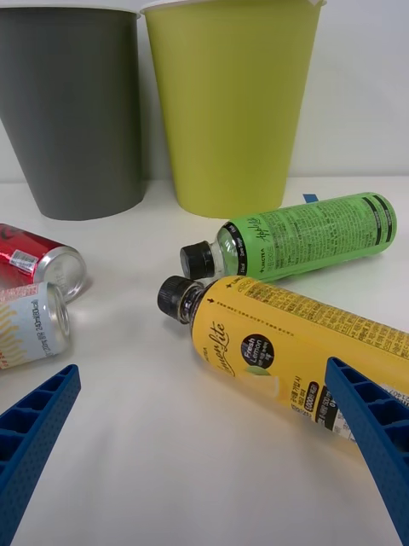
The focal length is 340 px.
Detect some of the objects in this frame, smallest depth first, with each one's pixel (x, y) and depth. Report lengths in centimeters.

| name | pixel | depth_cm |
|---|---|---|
| yellow bottle | [281, 341] | 17.6 |
| white can | [34, 320] | 21.6 |
| red can | [25, 258] | 28.1 |
| green bottle | [296, 240] | 28.4 |
| yellow-green bin | [231, 75] | 33.9 |
| dark gray bin | [70, 112] | 37.8 |

